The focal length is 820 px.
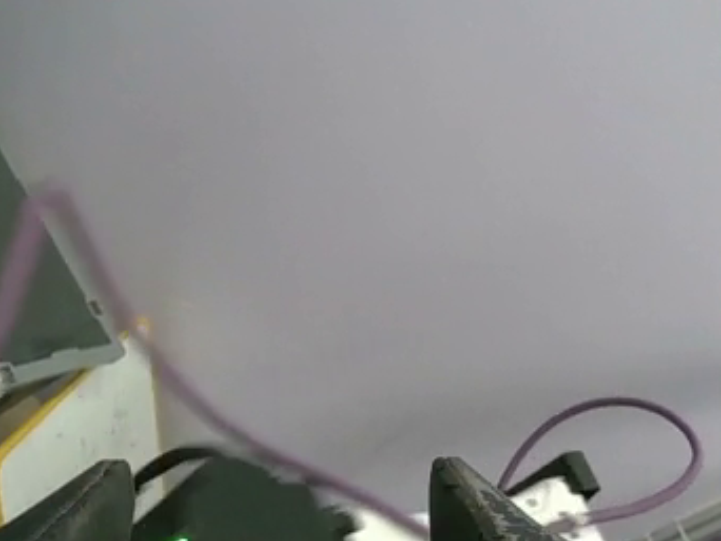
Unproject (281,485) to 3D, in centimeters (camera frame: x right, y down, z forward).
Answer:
(-2.8, 7.5, 28.2)

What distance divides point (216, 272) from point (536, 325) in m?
0.305

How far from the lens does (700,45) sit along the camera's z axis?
0.684 metres

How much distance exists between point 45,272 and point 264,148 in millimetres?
220

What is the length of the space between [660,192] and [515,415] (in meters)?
0.245

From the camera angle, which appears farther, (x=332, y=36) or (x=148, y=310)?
(x=148, y=310)

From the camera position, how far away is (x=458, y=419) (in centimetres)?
80.4

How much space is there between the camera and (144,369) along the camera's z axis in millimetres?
771

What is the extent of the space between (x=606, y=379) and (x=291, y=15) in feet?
1.427

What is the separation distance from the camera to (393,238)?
755 mm

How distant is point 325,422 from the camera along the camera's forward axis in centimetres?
81.8

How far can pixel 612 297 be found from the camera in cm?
75.2

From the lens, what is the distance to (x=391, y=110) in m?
0.721

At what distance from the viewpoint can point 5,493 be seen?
509 millimetres

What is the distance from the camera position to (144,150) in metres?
0.751

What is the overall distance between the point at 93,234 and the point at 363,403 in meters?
0.309

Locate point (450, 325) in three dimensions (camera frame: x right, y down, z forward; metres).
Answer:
(0.083, 0.052, 0.774)

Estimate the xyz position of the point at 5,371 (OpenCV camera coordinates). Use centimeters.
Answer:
(-22.9, 6.5, 51.4)

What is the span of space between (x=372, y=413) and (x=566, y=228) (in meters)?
0.257

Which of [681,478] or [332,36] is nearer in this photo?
[332,36]
